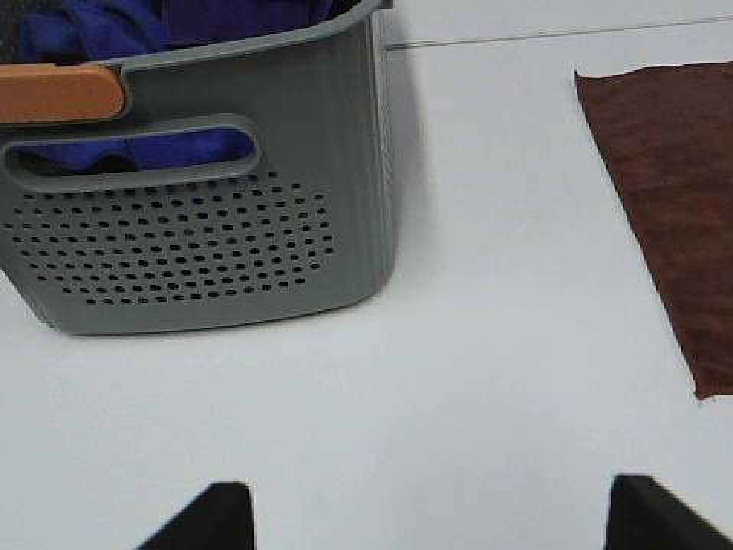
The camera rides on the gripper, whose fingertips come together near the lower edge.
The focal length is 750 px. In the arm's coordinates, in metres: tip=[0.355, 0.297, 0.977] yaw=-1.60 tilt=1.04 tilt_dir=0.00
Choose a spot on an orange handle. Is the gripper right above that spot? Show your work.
Orange handle: pixel (23, 92)
Spot straight below the gripper: below the image
Error right in the image ≈ -0.180 m
Error up in the image ≈ 0.245 m
Image right, in the arm's axes = (cos(yaw), sin(yaw)) = (cos(-1.60), sin(-1.60)) = (-0.029, -1.000)
Image up, in the arm's axes = (-sin(yaw), cos(yaw)) = (1.000, -0.029)
Move = error right · image right + error up · image up = -0.180 · (-0.029, -1.000) + 0.245 · (1.000, -0.029) = (0.250, 0.173) m
New position = tip + move = (0.355, 0.297) + (0.250, 0.173) = (0.605, 0.470) m
Length of the move = √(0.250² + 0.173²) = 0.304 m
Lined up (within 0.02 m)? 0.304 ≥ 0.02, so no
